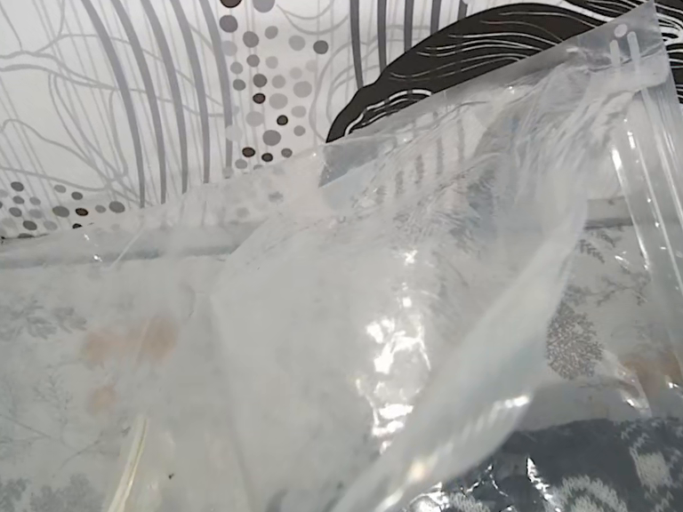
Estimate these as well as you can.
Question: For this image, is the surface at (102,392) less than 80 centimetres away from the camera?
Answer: Yes

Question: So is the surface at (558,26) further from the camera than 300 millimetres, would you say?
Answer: Yes

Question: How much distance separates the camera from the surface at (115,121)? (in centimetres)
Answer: The z-distance from the camera to the surface at (115,121) is 43.4 centimetres.

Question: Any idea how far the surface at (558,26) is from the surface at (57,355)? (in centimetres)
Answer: The distance separating the surface at (558,26) and the surface at (57,355) is roughly 43.3 centimetres.

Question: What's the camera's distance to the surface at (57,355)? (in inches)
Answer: The range from the camera to the surface at (57,355) is 18.2 inches.

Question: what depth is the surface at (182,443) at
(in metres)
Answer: In this image, the depth of the surface at (182,443) is roughly 0.436 metres.

